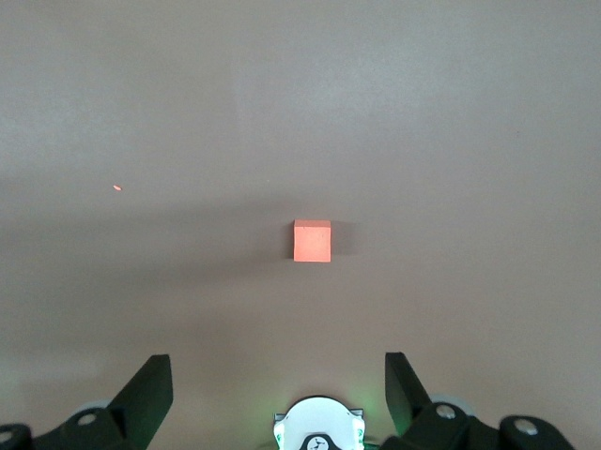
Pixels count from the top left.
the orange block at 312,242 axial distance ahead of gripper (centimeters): 44.3
